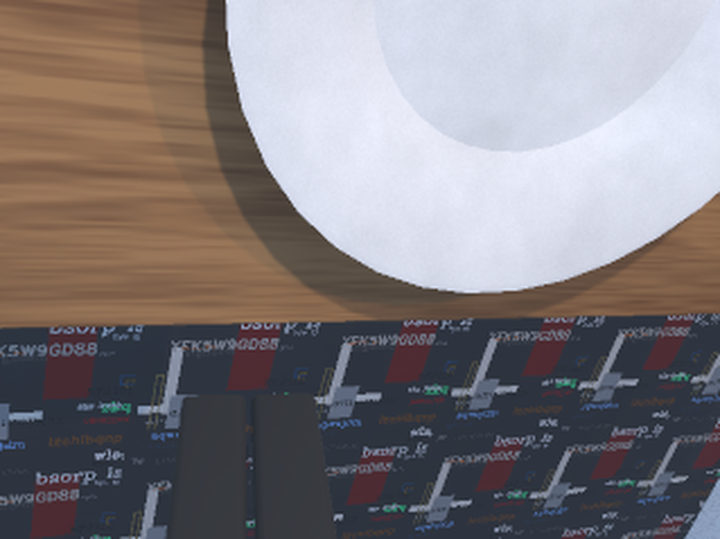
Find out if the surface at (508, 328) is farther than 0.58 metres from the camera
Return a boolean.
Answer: true
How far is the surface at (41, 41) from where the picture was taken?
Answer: 0.201 metres.
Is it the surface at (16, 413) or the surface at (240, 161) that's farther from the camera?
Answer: The surface at (16, 413) is further.
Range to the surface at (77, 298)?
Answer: Maybe 0.247 metres.
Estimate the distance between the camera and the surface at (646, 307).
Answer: The depth is 0.364 metres.
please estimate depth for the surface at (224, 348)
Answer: I'd estimate 1.132 metres.
